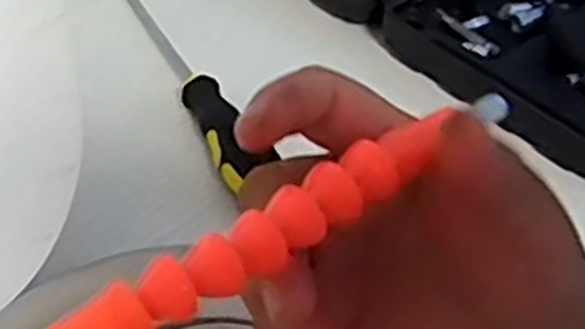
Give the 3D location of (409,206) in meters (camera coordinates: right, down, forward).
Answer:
(0.032, 0.012, 0.255)

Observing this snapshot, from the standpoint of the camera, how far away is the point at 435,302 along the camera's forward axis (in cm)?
26.8

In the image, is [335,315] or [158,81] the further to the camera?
[158,81]

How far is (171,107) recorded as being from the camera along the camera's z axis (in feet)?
1.649

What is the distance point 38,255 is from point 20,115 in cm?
8.8

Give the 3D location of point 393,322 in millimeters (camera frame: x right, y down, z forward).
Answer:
(30, 48, 274)

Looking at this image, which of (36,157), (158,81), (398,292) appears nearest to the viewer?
(398,292)

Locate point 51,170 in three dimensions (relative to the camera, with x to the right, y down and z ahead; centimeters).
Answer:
(-11.5, 0.3, 40.5)

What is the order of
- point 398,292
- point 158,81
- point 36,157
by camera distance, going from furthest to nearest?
point 158,81
point 36,157
point 398,292

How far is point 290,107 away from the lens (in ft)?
0.749

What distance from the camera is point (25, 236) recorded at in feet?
1.257

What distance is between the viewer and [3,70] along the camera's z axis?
42.8cm

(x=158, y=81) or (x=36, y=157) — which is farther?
(x=158, y=81)

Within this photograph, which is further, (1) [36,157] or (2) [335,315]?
(1) [36,157]

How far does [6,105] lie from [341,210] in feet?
0.855

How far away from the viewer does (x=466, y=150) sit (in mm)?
221

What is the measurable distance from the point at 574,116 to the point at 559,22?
7.6 centimetres

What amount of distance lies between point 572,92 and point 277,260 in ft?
1.230

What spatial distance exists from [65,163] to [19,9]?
87mm

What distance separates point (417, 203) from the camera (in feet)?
0.831

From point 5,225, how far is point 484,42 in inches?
12.86

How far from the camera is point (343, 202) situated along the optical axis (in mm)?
222

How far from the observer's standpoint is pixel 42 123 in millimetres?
421
